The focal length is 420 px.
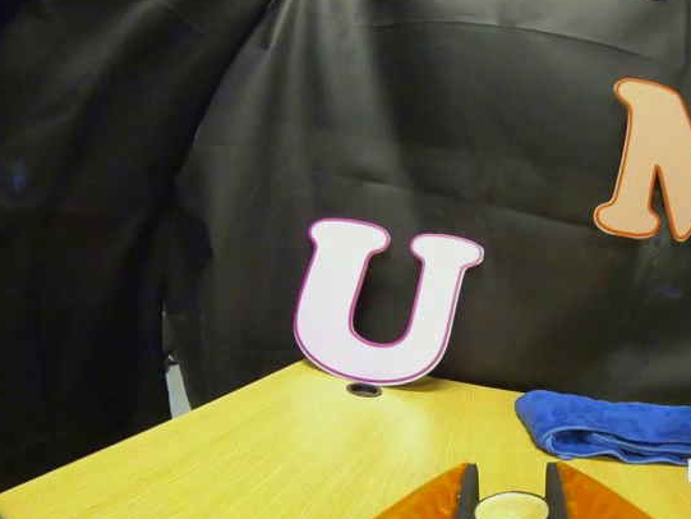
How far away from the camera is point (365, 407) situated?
1.716 ft

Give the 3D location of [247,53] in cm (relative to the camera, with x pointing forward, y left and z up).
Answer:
(65.2, 22.1, 41.1)

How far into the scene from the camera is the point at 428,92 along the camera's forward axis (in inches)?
26.27

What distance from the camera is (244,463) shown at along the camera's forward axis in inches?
13.12

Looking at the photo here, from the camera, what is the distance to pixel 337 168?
0.719 m

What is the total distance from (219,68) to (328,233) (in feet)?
1.298

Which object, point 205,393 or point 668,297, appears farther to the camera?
point 205,393

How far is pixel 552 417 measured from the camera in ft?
1.410

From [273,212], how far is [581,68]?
60.6cm

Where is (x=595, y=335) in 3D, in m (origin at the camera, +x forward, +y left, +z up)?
(0.555, -0.396, -0.141)

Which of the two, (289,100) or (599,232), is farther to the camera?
(289,100)

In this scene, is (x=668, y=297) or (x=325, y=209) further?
(x=325, y=209)

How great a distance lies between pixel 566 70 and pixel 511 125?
0.530 feet

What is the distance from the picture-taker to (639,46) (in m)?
0.519

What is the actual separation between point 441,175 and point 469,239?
13.1cm

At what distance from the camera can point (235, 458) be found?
1.114 feet

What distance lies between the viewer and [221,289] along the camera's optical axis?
0.681m

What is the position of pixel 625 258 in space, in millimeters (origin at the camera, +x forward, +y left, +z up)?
(529, -432, 7)

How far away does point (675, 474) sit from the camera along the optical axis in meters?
0.286

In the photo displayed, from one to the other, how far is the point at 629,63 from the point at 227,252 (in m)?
0.789

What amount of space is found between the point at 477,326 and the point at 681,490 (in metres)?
0.428
